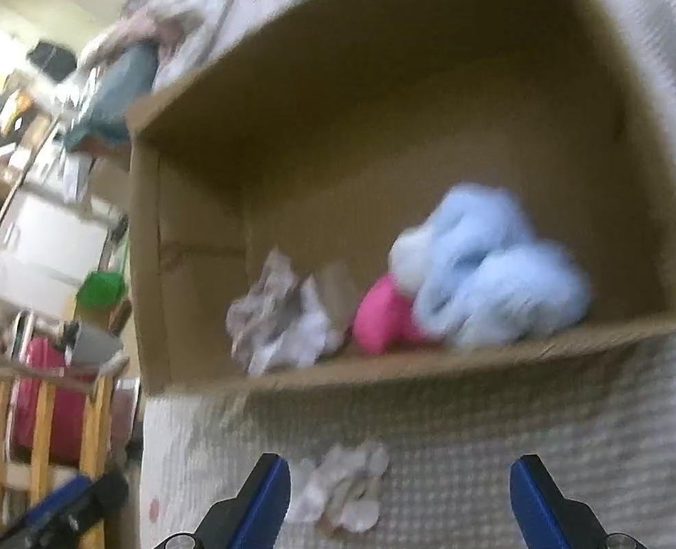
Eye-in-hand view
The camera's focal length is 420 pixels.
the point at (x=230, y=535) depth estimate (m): 0.08
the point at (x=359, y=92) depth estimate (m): 0.27
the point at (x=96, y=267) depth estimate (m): 2.52
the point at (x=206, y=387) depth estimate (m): 0.21
